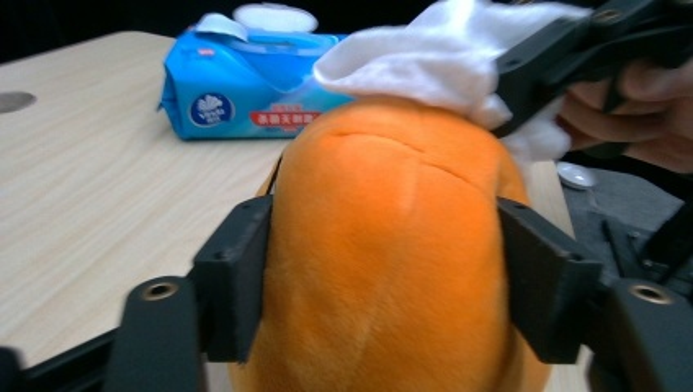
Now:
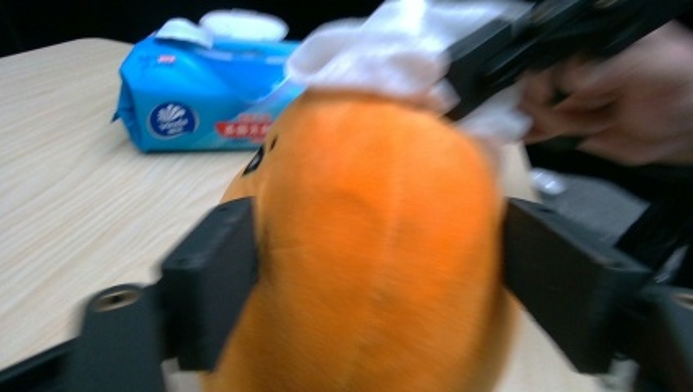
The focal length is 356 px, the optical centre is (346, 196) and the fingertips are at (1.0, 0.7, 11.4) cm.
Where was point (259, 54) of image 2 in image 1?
[291, 46]
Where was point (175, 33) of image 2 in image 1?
[213, 28]
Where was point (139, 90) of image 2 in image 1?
[182, 82]
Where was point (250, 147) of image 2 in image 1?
[282, 136]
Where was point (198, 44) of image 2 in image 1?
[234, 38]
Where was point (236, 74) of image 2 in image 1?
[269, 66]
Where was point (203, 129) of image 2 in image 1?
[238, 118]
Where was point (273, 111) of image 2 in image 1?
[305, 102]
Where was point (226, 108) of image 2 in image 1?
[260, 98]
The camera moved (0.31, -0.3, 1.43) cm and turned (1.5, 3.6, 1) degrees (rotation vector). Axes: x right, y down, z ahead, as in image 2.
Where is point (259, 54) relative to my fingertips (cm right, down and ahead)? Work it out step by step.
Same point in image 1: (291, 46)
Lens distortion: small
Corrected for the turn = (291, 46) rotated by (-1.5, -3.6, -1) degrees = (266, 56)
Parallax in x = 266 - 259 = 7 px, too small to triangulate
Estimated depth ~ 30.3 cm
Right of the camera = (x - centre x) * depth / focal length = (259 - 346) * 30.3 / 356 = -7.4 cm
Down from the camera = (y - centre y) * depth / focal length = (54 - 196) * 30.3 / 356 = -12.1 cm
Offset = (right, down, depth) - fingertips = (-7.4, -12.1, 30.3) - (1.0, 0.7, 11.4) = (-8.4, -12.8, 18.9) cm
Would the fingertips close on that exact spot? no
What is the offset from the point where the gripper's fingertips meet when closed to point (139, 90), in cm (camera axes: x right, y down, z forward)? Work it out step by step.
Same point in image 1: (182, 82)
Lens distortion: small
Corrected for the turn = (182, 82) rotated by (-1.5, -3.6, -1) degrees = (154, 92)
Parallax in x = 154 - 139 = 15 px
Pixels from centre = 154 - 346 = -192 px
Depth = (focal length * move right - pixels from centre * move ahead) / parallax = (356 * 0.31 - (-192) * 1.43) / 15 = (110.36 - (-274.56)) / 15 = 384.92 / 15 = 25.7 cm
Right of the camera ~ -15.1 cm
Down from the camera ~ -7.7 cm
Offset = (right, down, depth) - fingertips = (-15.1, -7.7, 25.7) - (1.0, 0.7, 11.4) = (-16.1, -8.4, 14.3) cm
Would the fingertips close on that exact spot? no
